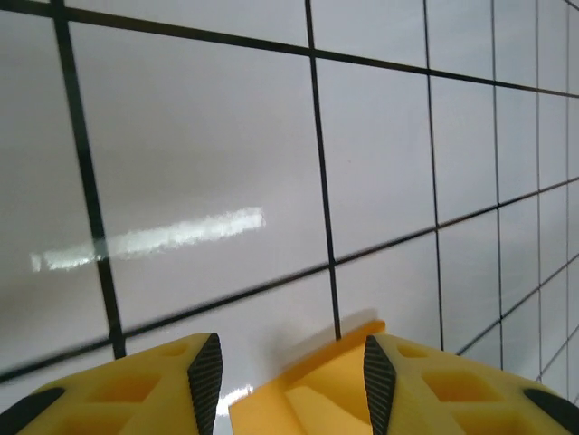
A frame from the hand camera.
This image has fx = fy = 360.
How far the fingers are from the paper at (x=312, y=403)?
3.7 inches
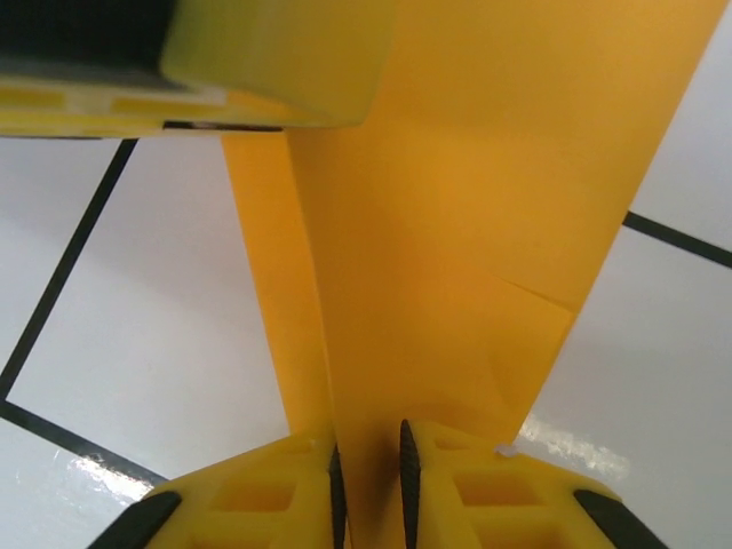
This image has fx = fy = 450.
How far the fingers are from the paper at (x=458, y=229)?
2.0 inches
